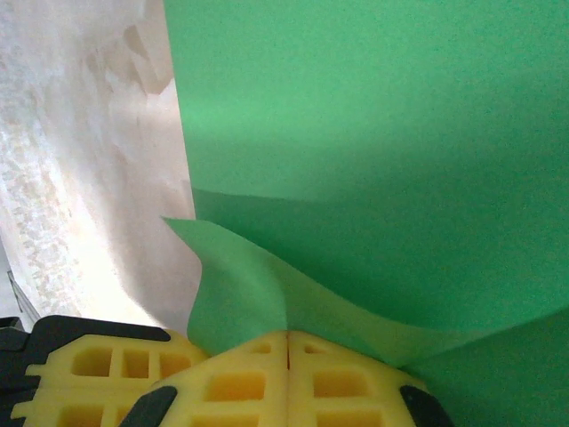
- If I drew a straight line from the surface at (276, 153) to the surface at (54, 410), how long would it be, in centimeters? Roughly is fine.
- 8 cm.
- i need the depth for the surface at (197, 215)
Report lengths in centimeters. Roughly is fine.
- 11 cm.
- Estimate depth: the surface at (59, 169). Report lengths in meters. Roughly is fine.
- 0.20 m.
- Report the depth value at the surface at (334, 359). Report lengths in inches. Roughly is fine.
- 3 in.
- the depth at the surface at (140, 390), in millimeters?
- 97 mm.
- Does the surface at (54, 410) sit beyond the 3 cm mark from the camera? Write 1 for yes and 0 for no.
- 1
